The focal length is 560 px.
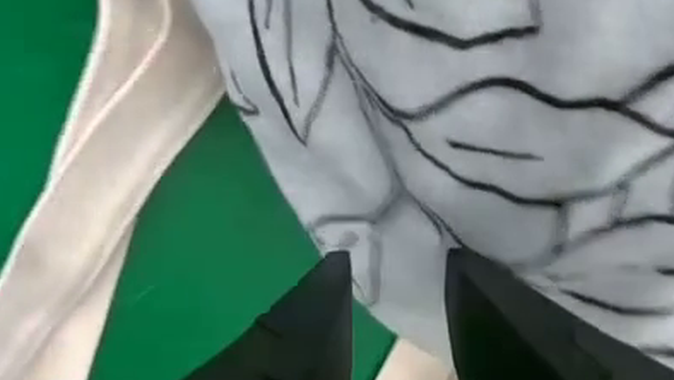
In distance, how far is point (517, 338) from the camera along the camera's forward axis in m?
0.072

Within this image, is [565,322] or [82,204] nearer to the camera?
[565,322]

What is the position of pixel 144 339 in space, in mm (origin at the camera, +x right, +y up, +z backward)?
(-60, -47, -174)

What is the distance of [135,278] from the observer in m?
0.165

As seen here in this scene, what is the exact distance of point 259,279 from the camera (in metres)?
0.178

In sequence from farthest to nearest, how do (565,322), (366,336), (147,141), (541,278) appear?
(366,336), (147,141), (541,278), (565,322)

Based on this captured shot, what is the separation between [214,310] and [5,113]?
8.2 centimetres

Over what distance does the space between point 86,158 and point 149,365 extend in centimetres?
7.6

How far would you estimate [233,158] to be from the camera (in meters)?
0.158

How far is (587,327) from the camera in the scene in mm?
71

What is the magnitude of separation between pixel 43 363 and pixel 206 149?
0.078 meters

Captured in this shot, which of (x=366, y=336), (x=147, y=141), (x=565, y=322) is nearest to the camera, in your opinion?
(x=565, y=322)

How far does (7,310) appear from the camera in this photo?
0.476 ft

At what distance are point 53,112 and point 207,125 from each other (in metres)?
0.037

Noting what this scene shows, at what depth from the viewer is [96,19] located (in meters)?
0.132

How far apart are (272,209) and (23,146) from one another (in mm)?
68

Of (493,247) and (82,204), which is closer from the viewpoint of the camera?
(493,247)

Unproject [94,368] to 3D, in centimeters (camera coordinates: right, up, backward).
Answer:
(-7.4, -5.5, -17.2)

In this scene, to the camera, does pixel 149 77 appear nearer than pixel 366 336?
Yes

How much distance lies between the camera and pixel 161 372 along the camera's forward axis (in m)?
0.181

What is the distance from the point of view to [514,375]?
0.074 meters

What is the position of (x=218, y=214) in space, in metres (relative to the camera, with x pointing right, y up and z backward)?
(-0.035, -0.007, -0.164)
